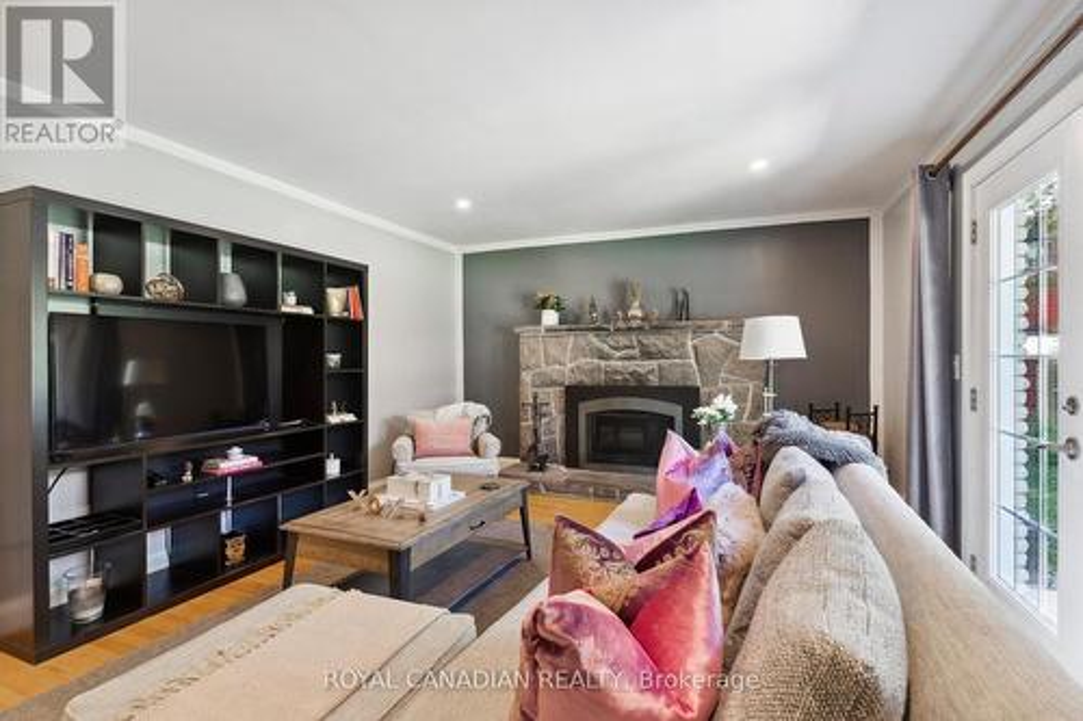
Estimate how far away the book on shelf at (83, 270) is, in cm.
237.5
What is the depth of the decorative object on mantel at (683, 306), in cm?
489.3
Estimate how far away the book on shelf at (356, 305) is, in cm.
388.3
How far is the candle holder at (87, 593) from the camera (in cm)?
234.2
